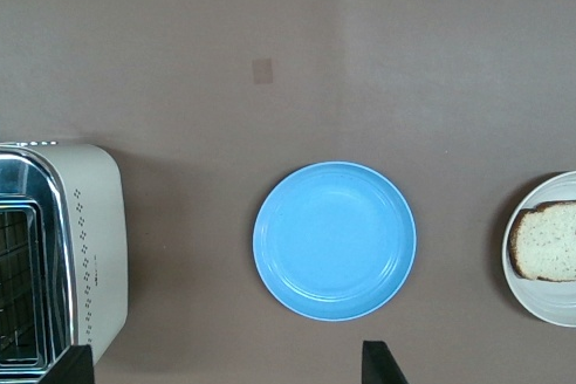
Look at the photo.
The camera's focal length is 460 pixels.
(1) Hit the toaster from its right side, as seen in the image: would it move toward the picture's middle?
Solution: No
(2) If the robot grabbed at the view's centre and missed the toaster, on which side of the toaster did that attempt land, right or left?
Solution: Right
